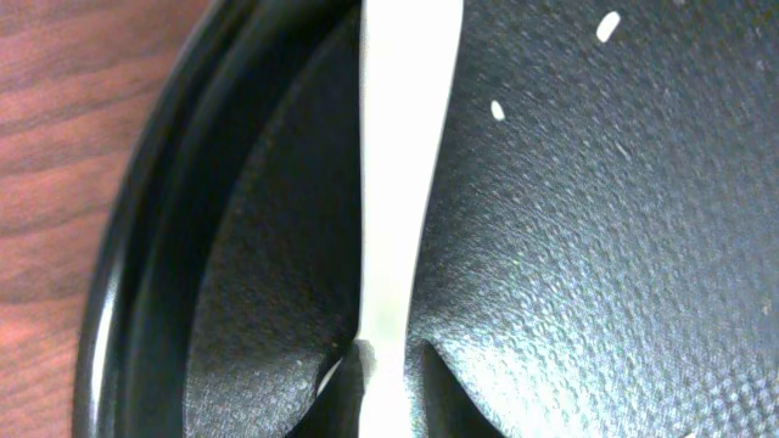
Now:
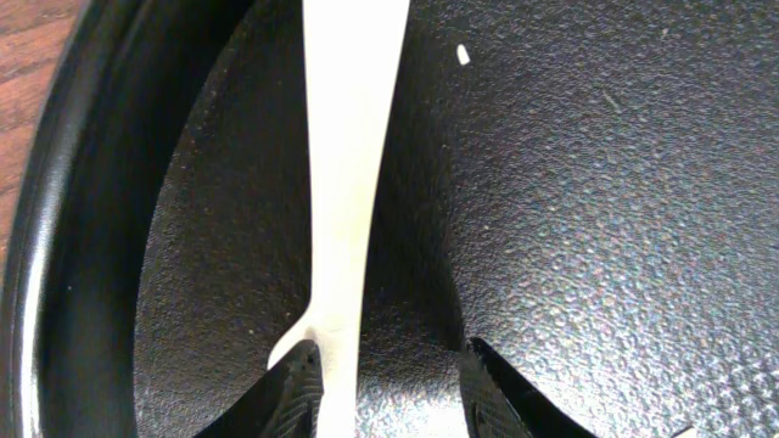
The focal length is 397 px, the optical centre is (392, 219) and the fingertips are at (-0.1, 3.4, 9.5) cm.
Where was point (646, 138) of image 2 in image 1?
[651, 181]
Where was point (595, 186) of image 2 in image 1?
[608, 224]
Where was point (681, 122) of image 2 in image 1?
[680, 168]
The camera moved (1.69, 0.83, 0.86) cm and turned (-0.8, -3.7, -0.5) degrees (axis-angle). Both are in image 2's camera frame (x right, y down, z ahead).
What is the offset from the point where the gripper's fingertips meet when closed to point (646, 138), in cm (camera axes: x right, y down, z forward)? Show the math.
Same point in image 1: (651, 181)
Lens distortion: small
Without the rotation = (651, 181) rotated by (0.8, 3.7, 0.5) degrees = (690, 176)
Disparity in x = 690 - 646 = 44 px
Pixels from centre = 690 - 392 = 298 px
Depth = (focal length * move right - pixels from centre * move ahead) / disparity = (397 * 1.69 - 298 * 0.86) / 44 = (670.93 - 256.28) / 44 = 414.65 / 44 = 9.4 cm
Right of the camera = (x - centre x) * depth / focal length = (646 - 392) * 9.4 / 397 = 6.0 cm
Down from the camera = (y - centre y) * depth / focal length = (138 - 219) * 9.4 / 397 = -1.9 cm
Offset = (right, down, depth) - fingertips = (6.0, -1.9, 9.4) - (-0.1, 3.4, 9.5) = (6.1, -5.3, -0.1) cm
Would the fingertips close on that exact spot? no
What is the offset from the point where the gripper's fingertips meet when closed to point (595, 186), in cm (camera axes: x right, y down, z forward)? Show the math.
Same point in image 1: (608, 224)
Lens distortion: small
Without the rotation = (608, 224) rotated by (0.8, 3.7, 0.5) degrees = (642, 221)
Disparity in x = 642 - 595 = 47 px
Pixels from centre = 642 - 392 = 250 px
Depth = (focal length * move right - pixels from centre * move ahead) / disparity = (397 * 1.69 - 250 * 0.86) / 47 = (670.93 - 215) / 47 = 455.93 / 47 = 9.7 cm
Right of the camera = (x - centre x) * depth / focal length = (595 - 392) * 9.7 / 397 = 5.0 cm
Down from the camera = (y - centre y) * depth / focal length = (186 - 219) * 9.7 / 397 = -0.8 cm
Offset = (right, down, depth) - fingertips = (5.0, -0.8, 9.7) - (-0.1, 3.4, 9.5) = (5.1, -4.2, 0.2) cm
Would the fingertips close on that exact spot? no
